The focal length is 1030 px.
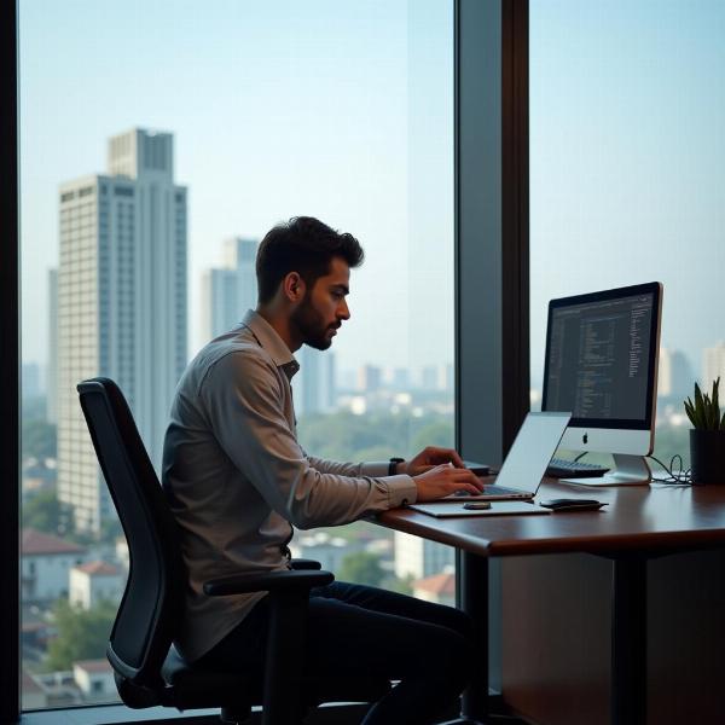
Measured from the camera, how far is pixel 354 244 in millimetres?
2188

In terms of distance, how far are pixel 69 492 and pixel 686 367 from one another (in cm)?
194

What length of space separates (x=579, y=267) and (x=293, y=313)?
1.42m

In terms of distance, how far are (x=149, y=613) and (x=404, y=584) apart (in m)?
1.40

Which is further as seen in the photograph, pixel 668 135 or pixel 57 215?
pixel 668 135

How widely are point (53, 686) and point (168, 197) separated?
4.54 feet

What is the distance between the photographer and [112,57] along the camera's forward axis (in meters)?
2.88

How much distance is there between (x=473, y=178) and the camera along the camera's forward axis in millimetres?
3209

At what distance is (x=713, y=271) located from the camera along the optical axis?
3.35m

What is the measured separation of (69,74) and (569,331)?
1541 mm

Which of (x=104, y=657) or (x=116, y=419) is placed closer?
(x=116, y=419)

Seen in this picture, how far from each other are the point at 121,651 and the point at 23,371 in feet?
3.64

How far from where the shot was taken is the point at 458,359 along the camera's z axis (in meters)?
3.25

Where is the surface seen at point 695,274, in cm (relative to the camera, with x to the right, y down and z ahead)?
(108, -28, 334)

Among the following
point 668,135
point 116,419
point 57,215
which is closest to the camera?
point 116,419

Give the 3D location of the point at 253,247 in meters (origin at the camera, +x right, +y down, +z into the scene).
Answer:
(-0.32, -0.33, 2.96)

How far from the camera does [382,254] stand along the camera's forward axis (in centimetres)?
313

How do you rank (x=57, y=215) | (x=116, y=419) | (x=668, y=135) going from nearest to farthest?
(x=116, y=419)
(x=57, y=215)
(x=668, y=135)

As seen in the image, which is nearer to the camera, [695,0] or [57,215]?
[57,215]

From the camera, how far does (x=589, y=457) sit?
3248mm

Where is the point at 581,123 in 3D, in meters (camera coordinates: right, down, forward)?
(0.70, -0.76, 3.28)

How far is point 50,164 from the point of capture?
279 centimetres

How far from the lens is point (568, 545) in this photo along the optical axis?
1.68 metres
